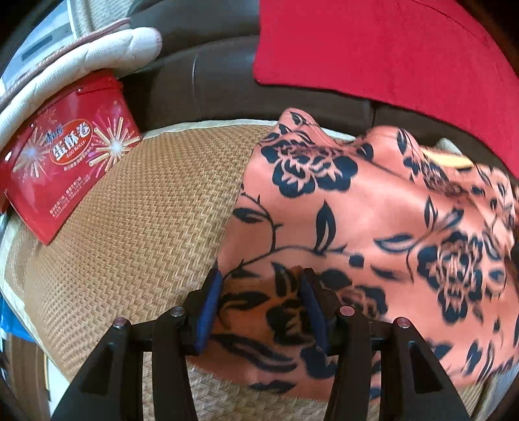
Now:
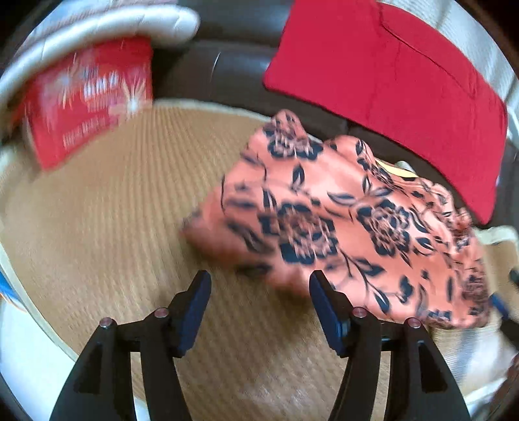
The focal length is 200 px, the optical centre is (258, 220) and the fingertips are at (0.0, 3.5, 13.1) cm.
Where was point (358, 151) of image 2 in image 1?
[401, 147]
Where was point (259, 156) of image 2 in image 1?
[261, 202]
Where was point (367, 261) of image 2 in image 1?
[432, 341]
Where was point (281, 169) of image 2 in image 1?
[297, 221]
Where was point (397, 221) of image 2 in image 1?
[468, 258]
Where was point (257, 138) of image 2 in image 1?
[254, 168]
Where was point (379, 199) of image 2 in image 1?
[447, 233]
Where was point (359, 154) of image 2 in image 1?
[404, 152]
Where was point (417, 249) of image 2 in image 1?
[490, 291]
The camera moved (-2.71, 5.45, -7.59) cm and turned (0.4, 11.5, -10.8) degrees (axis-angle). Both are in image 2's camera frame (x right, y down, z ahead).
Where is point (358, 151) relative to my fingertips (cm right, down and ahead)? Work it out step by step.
Same point in image 1: (401, 147)
Lens distortion: too large to triangulate
Depth by eye ≈ 24.7 cm
Right of the camera ≈ 14.3 cm
Down from the camera ≈ -9.8 cm
From the fingertips = (right, down, depth) - fingertips = (14.3, -9.8, 24.7) - (0.0, 3.5, 13.1) = (14.3, -13.3, 11.6) cm
Between the fingers? no
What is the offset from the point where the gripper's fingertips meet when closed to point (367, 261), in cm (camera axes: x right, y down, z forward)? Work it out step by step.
Same point in image 1: (432, 341)
Lens distortion: too large to triangulate
Depth by eye ≈ 16.0 cm
Right of the camera ≈ 9.9 cm
Down from the camera ≈ 3.7 cm
From the fingertips = (right, down, depth) - fingertips = (9.9, 3.7, 16.0) - (0.0, 3.5, 13.1) = (9.9, 0.2, 2.9) cm
Between the fingers? no
